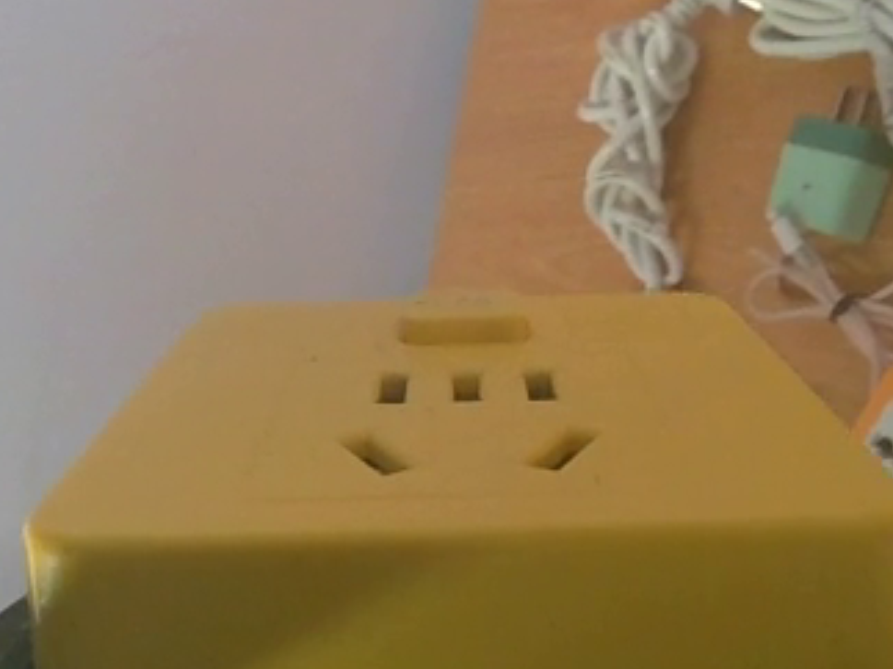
### Which direction, left or right, would a camera pan that heads away from the green plug?
(A) right
(B) left
B

### Would turning the camera left reduce the error in centring the green plug?
(A) yes
(B) no
B

